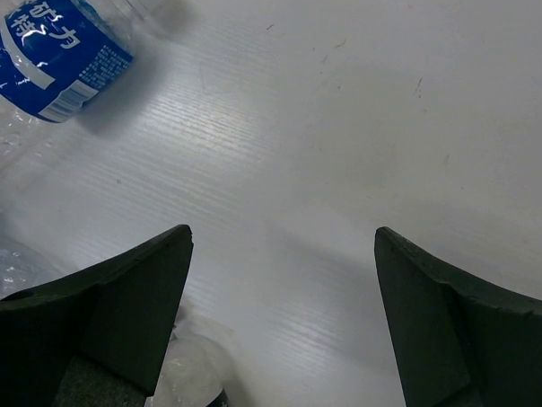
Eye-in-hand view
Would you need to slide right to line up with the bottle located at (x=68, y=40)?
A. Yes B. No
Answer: B
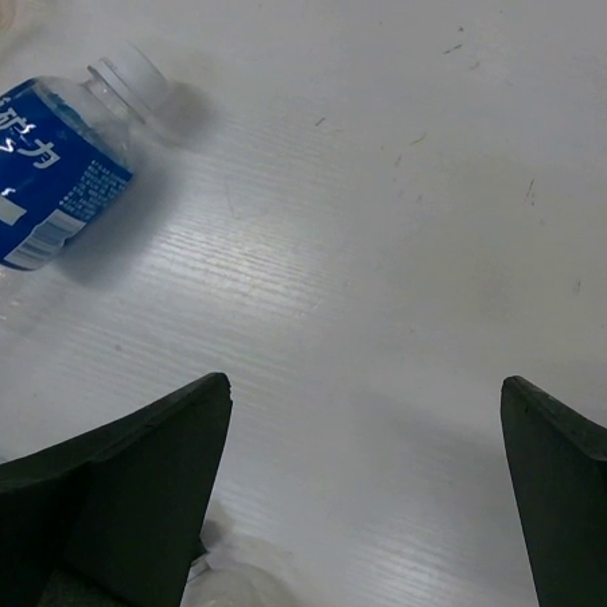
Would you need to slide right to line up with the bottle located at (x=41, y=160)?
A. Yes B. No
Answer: B
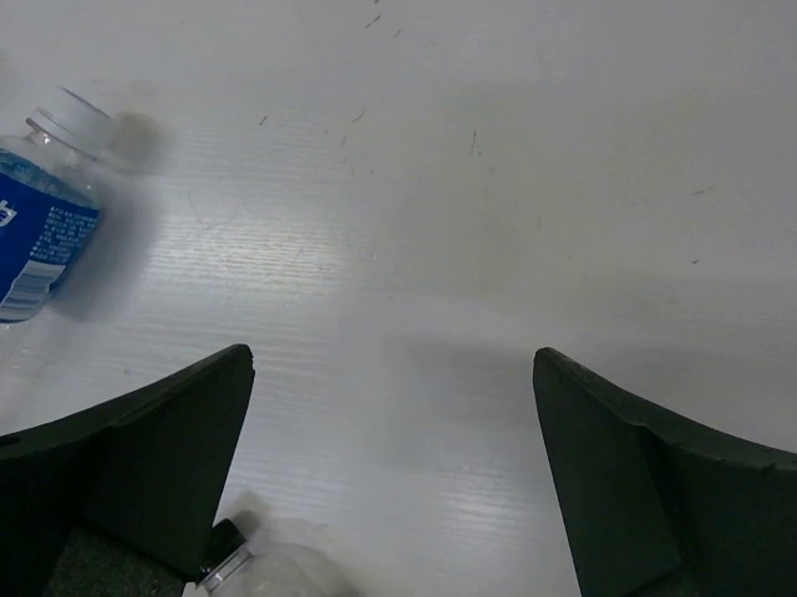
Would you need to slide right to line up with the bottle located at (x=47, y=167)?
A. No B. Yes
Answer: A
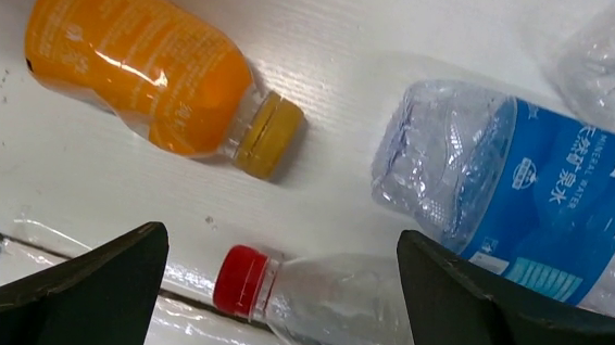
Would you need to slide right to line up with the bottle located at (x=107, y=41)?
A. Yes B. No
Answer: B
